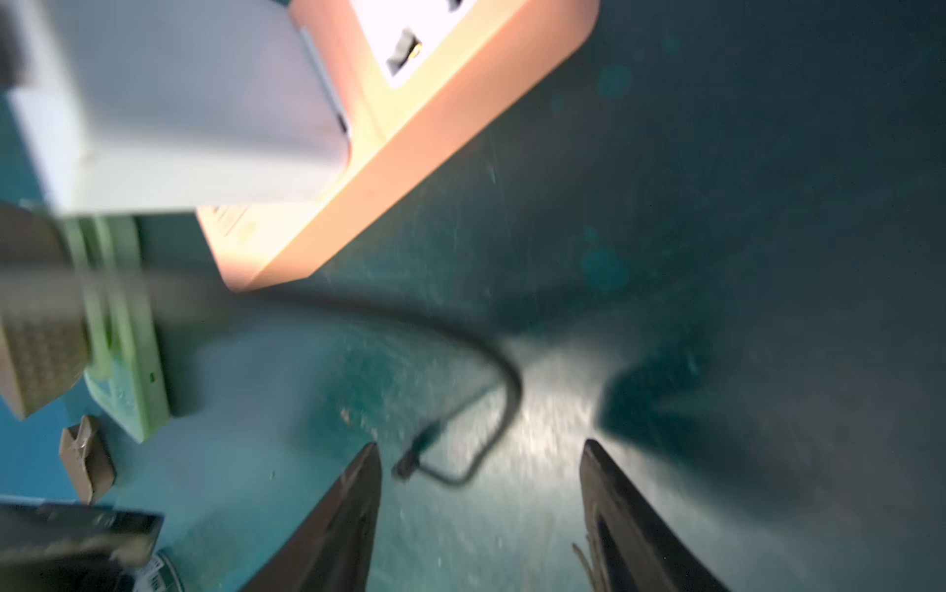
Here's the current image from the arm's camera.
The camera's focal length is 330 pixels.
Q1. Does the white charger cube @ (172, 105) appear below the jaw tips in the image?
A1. No.

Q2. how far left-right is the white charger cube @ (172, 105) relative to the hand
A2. Left 55 millimetres.

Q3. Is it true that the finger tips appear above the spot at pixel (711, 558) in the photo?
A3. Yes.

